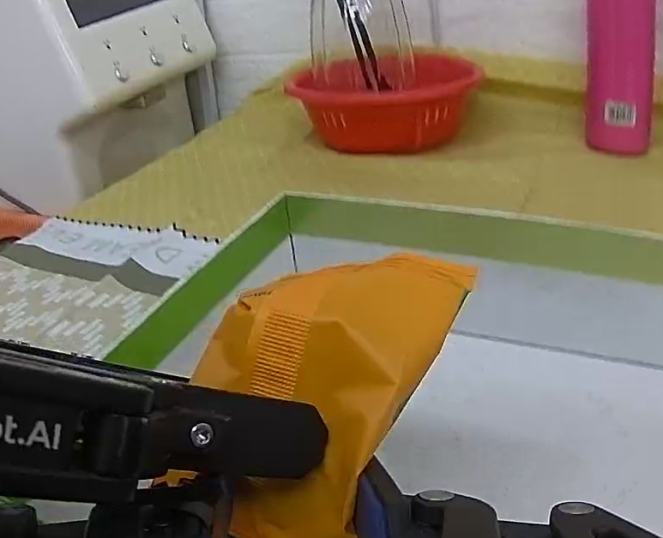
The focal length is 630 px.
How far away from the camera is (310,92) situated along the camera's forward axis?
0.530 m

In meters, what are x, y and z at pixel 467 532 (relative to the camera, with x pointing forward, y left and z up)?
(0.087, -0.020, -0.038)

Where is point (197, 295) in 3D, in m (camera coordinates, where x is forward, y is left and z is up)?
(0.260, 0.055, -0.011)

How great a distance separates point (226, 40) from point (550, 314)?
604 millimetres

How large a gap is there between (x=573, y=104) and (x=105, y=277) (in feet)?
1.517

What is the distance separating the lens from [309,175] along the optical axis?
0.524 metres

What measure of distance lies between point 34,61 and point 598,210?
1.787 feet

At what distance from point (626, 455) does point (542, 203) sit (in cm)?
24.4

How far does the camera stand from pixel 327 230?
1.033ft

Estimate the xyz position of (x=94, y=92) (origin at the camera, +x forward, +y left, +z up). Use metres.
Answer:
(0.591, 0.233, 0.179)

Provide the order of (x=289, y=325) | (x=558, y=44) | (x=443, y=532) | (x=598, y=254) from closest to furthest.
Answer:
(x=443, y=532), (x=289, y=325), (x=598, y=254), (x=558, y=44)

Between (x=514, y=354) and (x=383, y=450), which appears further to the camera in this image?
(x=514, y=354)

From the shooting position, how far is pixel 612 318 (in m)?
0.270

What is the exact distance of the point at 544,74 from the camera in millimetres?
587

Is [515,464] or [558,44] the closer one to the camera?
[515,464]

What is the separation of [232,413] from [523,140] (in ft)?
1.643

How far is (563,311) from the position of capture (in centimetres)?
27.9

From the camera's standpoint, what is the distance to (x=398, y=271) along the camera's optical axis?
158 millimetres

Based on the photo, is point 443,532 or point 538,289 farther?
point 538,289

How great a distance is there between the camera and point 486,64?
613 millimetres

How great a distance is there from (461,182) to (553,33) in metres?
0.224

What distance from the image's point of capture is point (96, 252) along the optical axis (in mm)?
445

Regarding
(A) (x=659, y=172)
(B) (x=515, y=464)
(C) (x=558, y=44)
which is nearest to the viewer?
(B) (x=515, y=464)
